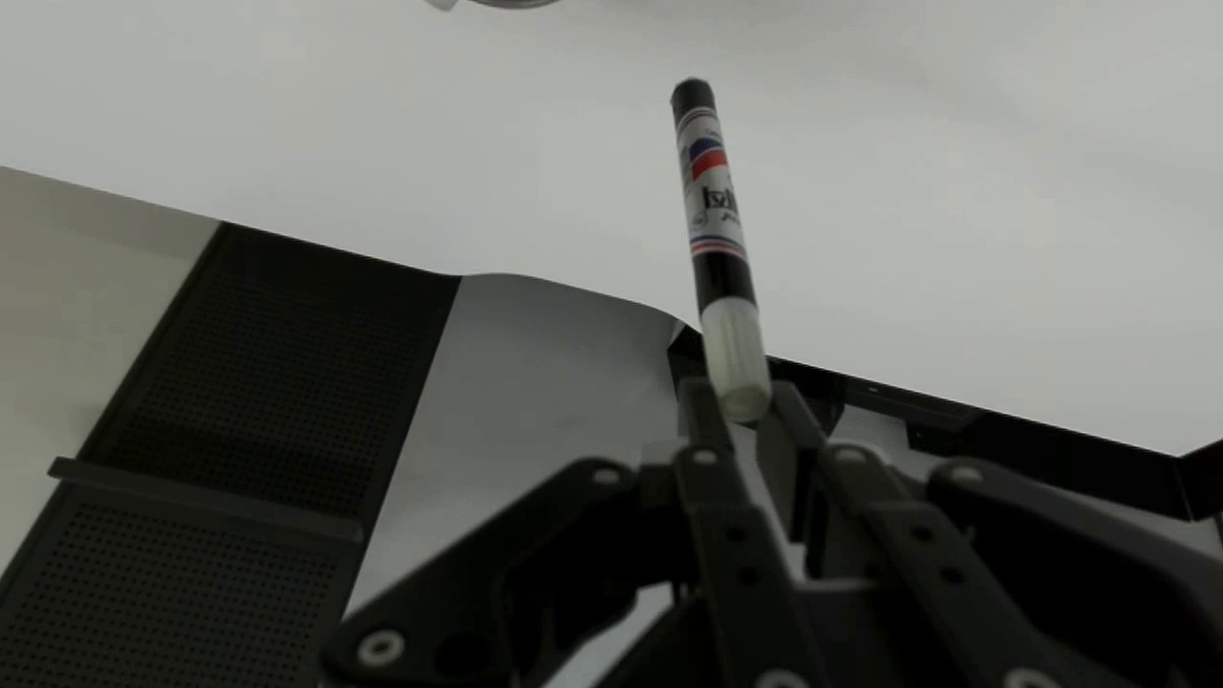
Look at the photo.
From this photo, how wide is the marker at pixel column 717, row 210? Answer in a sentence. A grasp on the marker at pixel column 717, row 210 requires a jaw opening of about 1.4 centimetres.
